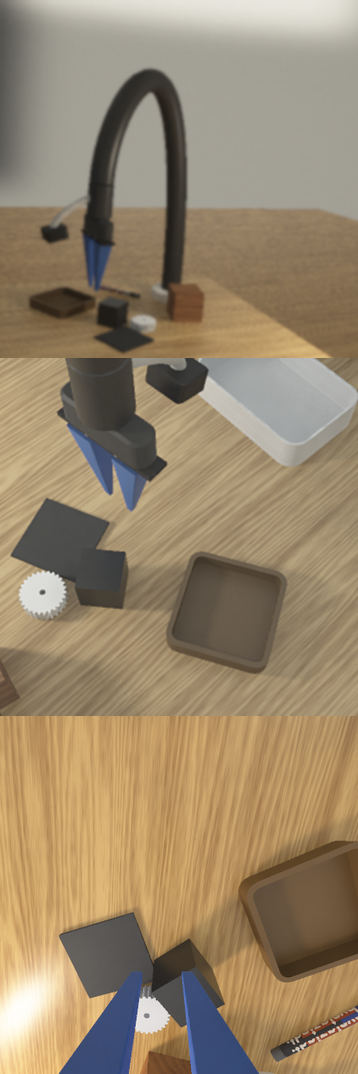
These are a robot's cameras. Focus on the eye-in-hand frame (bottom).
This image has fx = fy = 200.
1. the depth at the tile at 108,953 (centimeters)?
20.3 cm.
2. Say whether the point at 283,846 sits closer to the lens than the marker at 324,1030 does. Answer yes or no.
Yes.
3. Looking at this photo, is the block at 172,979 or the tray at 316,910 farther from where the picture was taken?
The tray.
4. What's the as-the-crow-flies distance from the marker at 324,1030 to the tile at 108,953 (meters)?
0.252 m.
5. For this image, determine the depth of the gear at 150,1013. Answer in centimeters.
21.3 cm.
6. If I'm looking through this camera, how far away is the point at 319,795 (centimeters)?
17.6 cm.
